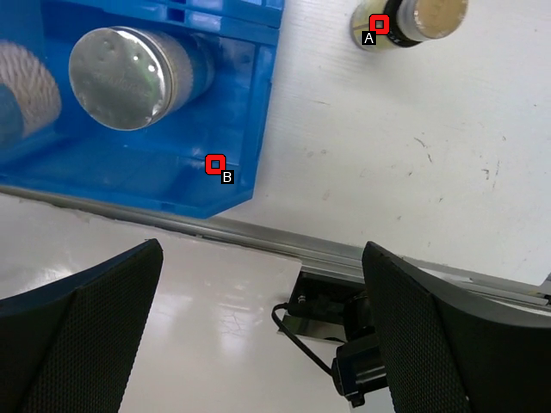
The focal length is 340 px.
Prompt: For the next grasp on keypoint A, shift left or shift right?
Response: right

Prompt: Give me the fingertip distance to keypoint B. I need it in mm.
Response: 234

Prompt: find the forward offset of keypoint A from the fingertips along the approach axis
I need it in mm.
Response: 164

